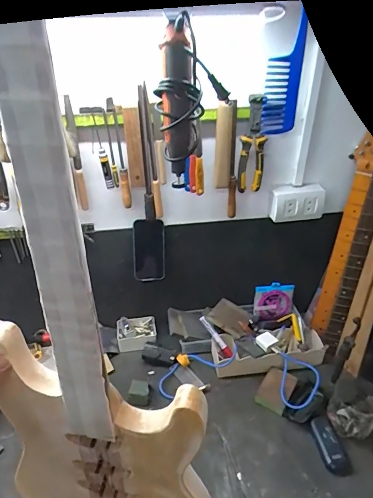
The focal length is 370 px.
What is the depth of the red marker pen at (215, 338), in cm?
93.6
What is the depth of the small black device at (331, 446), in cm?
75.8
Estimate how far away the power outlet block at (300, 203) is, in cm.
88.1
